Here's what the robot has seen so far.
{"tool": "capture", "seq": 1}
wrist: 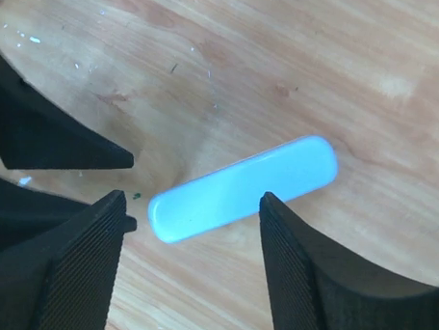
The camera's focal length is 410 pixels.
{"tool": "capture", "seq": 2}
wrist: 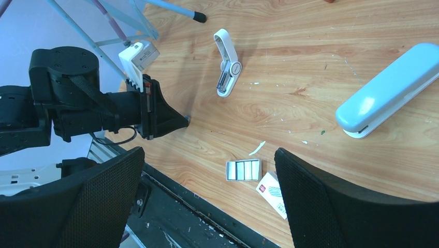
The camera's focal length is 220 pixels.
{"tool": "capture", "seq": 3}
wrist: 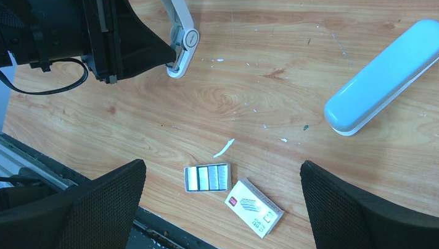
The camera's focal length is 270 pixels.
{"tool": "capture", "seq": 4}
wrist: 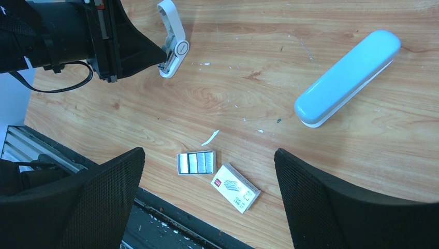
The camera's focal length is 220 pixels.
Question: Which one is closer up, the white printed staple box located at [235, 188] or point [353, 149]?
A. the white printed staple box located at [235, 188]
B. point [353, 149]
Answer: B. point [353, 149]

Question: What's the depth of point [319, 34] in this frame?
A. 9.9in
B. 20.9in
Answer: A. 9.9in

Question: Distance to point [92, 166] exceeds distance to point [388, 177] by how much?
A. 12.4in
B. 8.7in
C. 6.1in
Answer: B. 8.7in

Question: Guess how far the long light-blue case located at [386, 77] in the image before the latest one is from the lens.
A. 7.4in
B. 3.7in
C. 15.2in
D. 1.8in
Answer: A. 7.4in

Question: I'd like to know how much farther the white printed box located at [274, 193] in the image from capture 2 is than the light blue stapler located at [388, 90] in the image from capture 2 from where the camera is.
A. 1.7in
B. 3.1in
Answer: B. 3.1in

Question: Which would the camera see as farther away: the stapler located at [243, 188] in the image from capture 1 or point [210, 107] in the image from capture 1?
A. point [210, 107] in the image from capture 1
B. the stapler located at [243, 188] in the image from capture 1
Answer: A. point [210, 107] in the image from capture 1

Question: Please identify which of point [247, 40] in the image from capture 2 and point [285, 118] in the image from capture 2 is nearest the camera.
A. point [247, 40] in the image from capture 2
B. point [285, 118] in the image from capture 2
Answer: B. point [285, 118] in the image from capture 2

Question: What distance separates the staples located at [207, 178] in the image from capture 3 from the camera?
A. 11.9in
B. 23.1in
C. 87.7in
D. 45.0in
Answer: A. 11.9in

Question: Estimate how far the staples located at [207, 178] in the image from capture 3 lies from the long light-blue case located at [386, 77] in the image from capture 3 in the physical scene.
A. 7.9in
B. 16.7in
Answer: A. 7.9in

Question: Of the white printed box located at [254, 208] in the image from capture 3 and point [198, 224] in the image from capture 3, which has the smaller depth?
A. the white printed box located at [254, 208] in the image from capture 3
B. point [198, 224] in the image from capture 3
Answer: A. the white printed box located at [254, 208] in the image from capture 3

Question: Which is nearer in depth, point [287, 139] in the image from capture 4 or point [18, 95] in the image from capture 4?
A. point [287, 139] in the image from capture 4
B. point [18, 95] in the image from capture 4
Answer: A. point [287, 139] in the image from capture 4

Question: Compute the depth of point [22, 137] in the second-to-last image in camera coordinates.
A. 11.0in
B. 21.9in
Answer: B. 21.9in

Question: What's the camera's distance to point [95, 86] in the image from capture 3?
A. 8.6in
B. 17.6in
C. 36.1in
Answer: B. 17.6in

